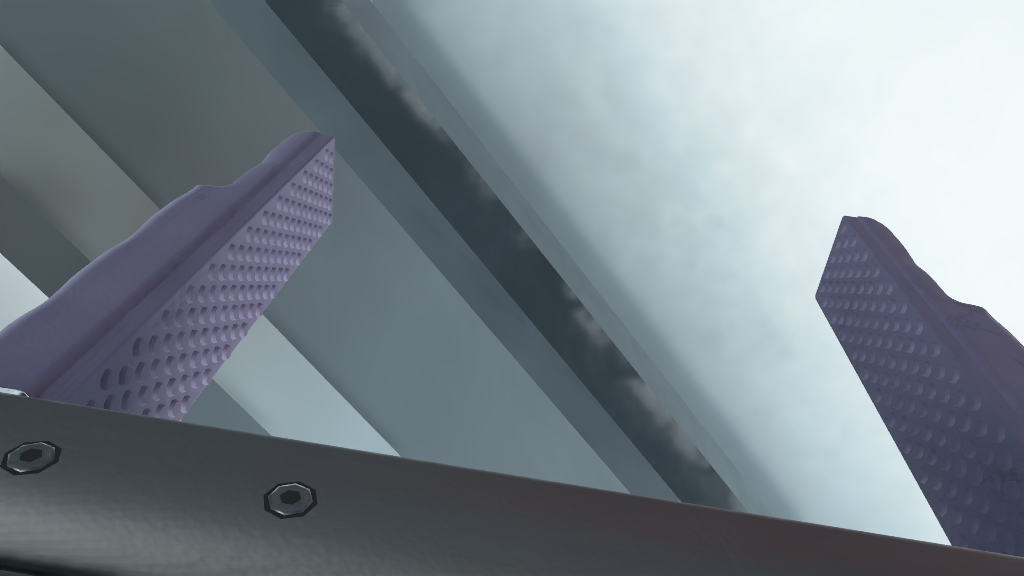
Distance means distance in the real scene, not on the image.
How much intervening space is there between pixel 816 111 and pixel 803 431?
20.63 inches

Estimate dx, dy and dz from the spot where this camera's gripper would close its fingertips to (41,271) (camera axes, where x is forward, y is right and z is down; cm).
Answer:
(4.5, -16.6, 1.3)

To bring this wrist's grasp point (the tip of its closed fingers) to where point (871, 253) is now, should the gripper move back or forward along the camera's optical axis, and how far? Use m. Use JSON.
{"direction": "back", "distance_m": 0.027}

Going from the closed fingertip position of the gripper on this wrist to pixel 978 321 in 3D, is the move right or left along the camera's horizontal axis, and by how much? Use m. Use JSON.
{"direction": "right", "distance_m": 0.072}

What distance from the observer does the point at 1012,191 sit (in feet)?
3.555

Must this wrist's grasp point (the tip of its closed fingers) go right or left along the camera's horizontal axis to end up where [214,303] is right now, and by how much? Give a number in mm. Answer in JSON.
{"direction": "left", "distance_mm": 70}

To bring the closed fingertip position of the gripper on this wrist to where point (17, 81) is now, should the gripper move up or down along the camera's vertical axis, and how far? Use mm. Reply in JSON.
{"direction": "up", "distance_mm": 62}

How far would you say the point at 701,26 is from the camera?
40.28 inches

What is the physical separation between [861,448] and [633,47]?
0.748m

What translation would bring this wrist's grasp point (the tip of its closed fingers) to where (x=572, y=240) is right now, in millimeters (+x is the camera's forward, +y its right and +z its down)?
(966, 71, -52)

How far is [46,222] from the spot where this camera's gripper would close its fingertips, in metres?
0.180

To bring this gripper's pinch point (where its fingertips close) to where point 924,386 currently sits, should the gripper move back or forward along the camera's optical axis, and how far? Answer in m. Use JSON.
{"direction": "back", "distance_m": 0.059}

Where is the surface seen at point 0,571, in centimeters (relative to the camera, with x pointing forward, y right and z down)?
(6.3, -4.0, 2.2)

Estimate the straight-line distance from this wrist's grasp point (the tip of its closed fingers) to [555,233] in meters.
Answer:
0.967

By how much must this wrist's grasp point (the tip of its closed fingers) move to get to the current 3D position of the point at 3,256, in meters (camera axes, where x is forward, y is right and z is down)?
(0.036, -0.172, 0.009)

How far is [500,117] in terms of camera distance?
110.0 cm

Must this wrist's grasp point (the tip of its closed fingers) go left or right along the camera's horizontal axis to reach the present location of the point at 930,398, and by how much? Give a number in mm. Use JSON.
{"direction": "right", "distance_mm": 58}

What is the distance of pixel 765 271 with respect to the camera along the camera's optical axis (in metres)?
1.168

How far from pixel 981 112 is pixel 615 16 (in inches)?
19.47

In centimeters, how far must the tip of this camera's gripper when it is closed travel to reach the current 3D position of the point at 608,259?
98.3
